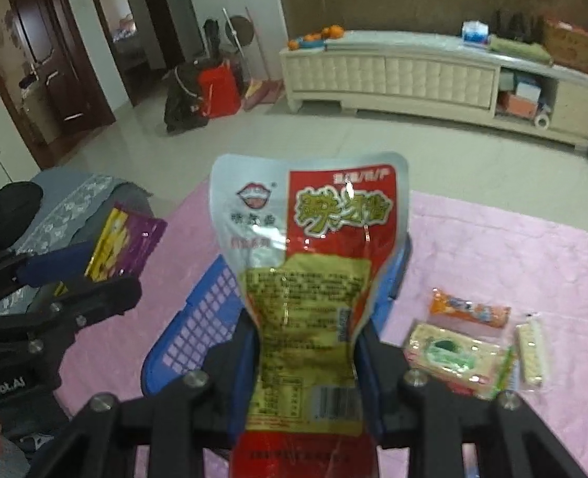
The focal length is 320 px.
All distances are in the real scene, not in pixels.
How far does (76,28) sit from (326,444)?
3.065 metres

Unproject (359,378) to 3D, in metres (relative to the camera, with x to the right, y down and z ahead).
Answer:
(0.020, 0.043, 0.090)

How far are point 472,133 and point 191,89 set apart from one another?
5.207ft

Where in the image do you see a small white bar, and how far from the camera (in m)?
(533,351), 0.275 m

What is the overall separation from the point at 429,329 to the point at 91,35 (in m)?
3.099

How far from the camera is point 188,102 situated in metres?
1.753

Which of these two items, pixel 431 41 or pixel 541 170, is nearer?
pixel 541 170

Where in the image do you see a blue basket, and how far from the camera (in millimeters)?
(198, 330), 302 millimeters

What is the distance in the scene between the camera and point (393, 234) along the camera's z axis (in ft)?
0.347

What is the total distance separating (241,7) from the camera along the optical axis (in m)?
1.635

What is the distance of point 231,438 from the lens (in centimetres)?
6.3

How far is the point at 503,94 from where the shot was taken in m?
1.204

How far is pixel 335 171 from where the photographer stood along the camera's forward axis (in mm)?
119

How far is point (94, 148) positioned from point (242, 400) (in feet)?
9.054

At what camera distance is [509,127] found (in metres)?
1.250

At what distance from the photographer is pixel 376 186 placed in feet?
0.368

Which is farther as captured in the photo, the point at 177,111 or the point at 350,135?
the point at 177,111

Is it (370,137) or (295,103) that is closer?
(370,137)

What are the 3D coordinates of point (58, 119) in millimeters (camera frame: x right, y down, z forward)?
(-2607, -1297, 2640)

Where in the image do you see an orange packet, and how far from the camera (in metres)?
(468, 309), 0.324 metres
